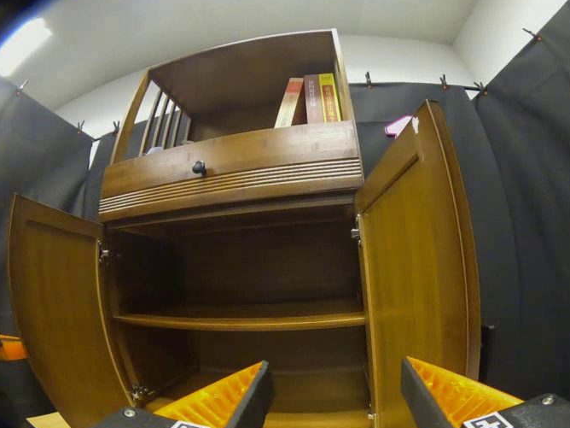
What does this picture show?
A brown wooden cabinet stands with both lower doors open, seen from between two orange and black gripper fingers.

Is distance camera to the dark knob @ 199,168 smaller than 26 cm? Answer in JSON.
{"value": false}

How long would a straight line from the dark knob @ 199,168 to the brown wooden shoe cabinet @ 234,169 be? (in centimetres) No need to be exact. Answer in JSON.
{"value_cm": 7}

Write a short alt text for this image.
Open wooden cabinet with empty lower shelves and books on top, viewed from a robot gripper.

Let me know the depth of pixel 450,285. (in centimetres) No need to be exact. Answer in JSON.
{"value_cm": 16}

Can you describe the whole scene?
A tall brown wooden cabinet stands in front of dark curtains, with its two lower doors open to show empty shelves. Above them is a closed drawer with a dark knob, and a few books stand in the open compartment at the top. Two gripper fingers with orange inner parts reach in from the bottom of the view.

